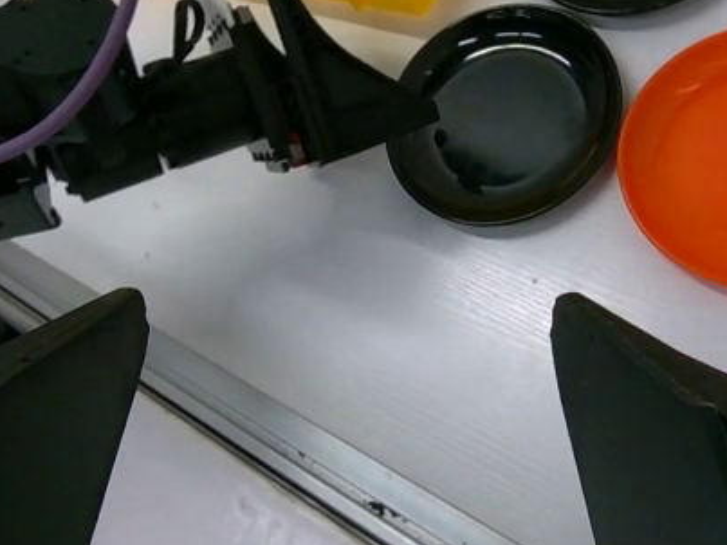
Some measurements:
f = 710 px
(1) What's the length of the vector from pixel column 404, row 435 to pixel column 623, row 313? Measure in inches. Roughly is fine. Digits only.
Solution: 6
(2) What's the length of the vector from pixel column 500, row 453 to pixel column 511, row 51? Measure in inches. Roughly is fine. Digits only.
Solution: 10
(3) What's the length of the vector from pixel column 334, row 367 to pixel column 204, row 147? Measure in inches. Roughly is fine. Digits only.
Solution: 7
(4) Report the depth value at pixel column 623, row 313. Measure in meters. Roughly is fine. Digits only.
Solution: 0.39
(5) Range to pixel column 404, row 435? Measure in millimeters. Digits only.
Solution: 433
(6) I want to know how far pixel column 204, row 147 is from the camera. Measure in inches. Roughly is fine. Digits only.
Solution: 15
